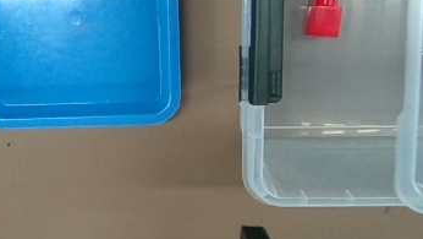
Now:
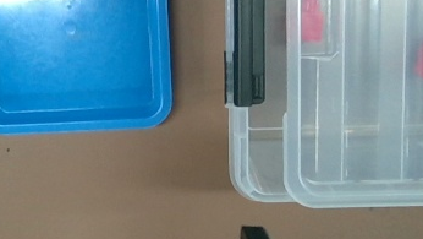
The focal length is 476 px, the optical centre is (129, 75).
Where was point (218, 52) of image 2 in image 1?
[231, 46]
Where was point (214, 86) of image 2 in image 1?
[224, 81]
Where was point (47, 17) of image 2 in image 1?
[51, 7]
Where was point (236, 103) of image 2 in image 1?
[251, 101]
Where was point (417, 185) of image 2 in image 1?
out of view
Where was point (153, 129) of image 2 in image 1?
[160, 125]
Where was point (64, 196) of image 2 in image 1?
[66, 193]
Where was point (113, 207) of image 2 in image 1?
[117, 206]
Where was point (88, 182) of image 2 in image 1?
[92, 179]
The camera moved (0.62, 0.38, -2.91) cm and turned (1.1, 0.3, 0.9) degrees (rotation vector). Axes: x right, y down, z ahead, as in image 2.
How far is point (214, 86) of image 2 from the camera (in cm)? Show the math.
Same point in image 1: (224, 81)
Lens distortion: small
Without the rotation = (224, 81) rotated by (-1.1, -0.3, -0.9) degrees = (222, 89)
Parallax in x = 222 - 214 = 8 px, too small to triangulate
Depth ≈ 65.0 cm
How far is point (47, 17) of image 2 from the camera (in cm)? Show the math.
Same point in image 1: (51, 7)
Lens distortion: small
Without the rotation = (51, 7) rotated by (-1.1, -0.3, -0.9) degrees = (48, 17)
Parallax in x = 48 - 47 = 1 px, too small to triangulate
Depth ≈ 64.4 cm
